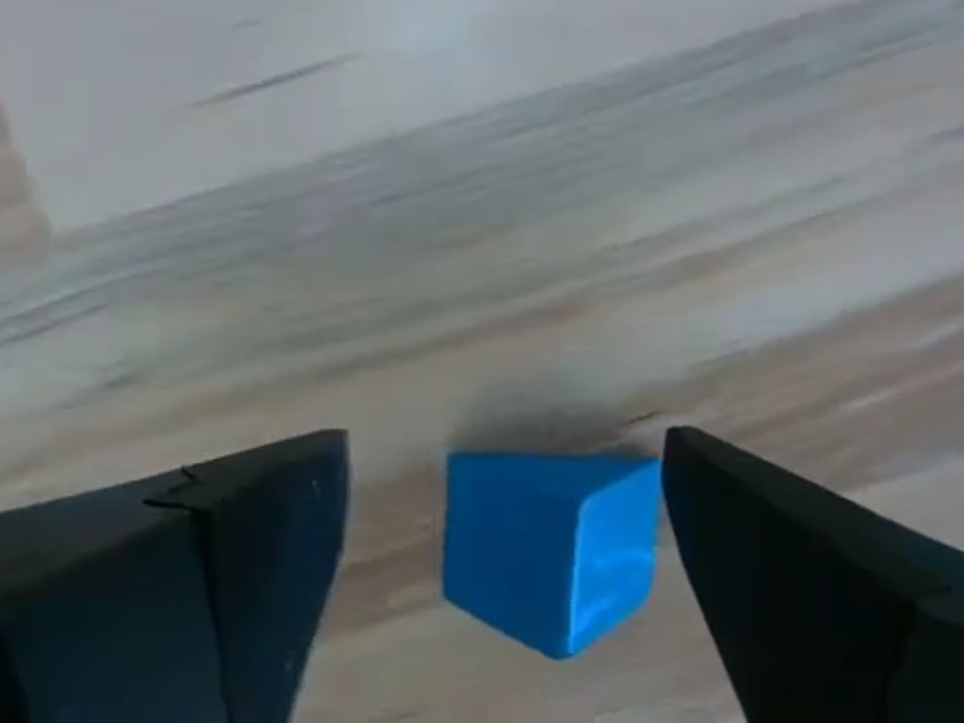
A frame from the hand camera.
What width must the gripper clear to close on the small solid blue block at pixel (549, 514)? A rough figure will do.

~4 centimetres

camera to the small solid blue block at pixel (549, 514) distance pls
A rough figure will do.

~12 centimetres

